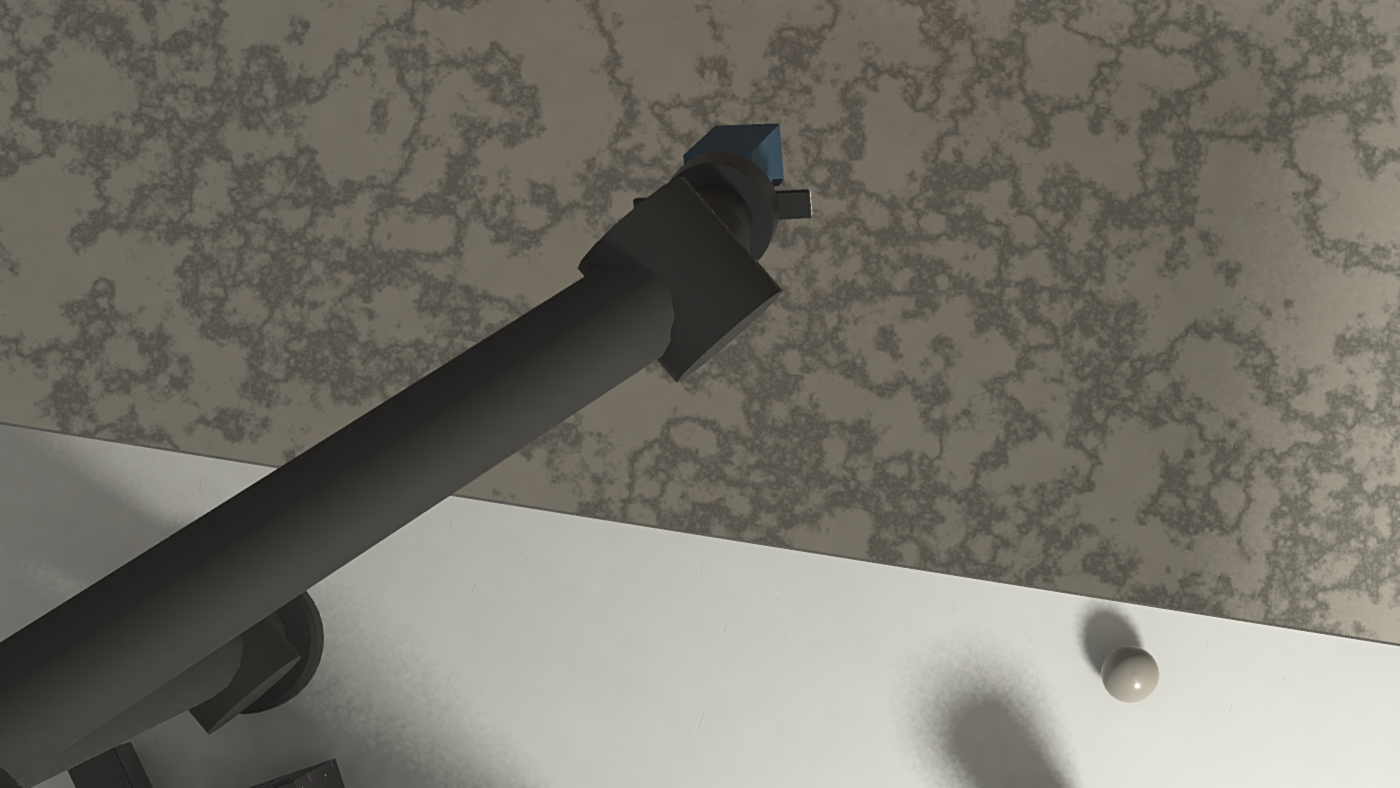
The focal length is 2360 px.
the depth at the ball at (1130,674)?
about 1.62 meters

How far back from the lens is point (292,498)?
about 1.16 meters

How much is the distance from the ball at (1130,674) to point (452,749)?
about 0.47 meters

camera to point (690,228) distance pls
about 1.27 meters

So how far is point (292,498) from point (690,228)?
about 0.27 meters

